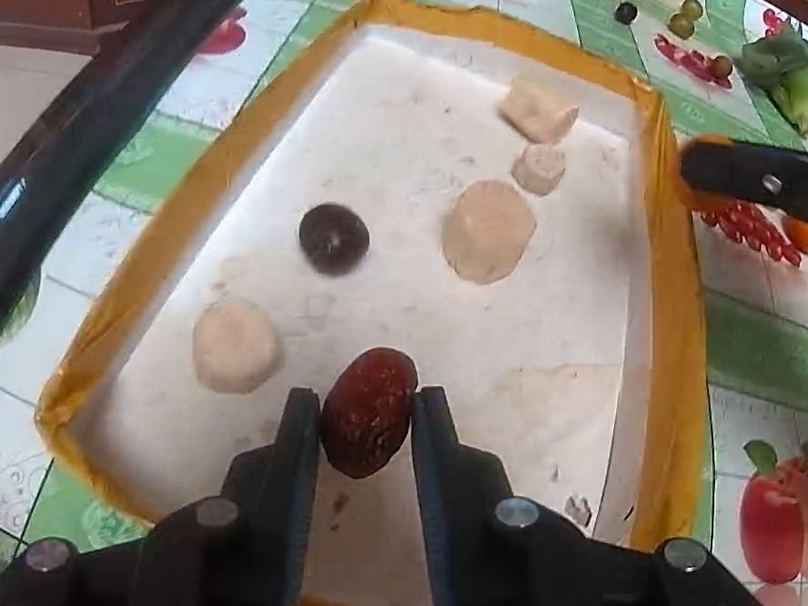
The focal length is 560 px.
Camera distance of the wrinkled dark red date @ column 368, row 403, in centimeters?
11 centimeters.

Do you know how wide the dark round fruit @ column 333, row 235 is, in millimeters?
27 millimeters.

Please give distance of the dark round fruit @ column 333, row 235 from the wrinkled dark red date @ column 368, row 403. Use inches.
4 inches.

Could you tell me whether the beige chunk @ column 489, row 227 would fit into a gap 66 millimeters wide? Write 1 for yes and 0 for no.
1

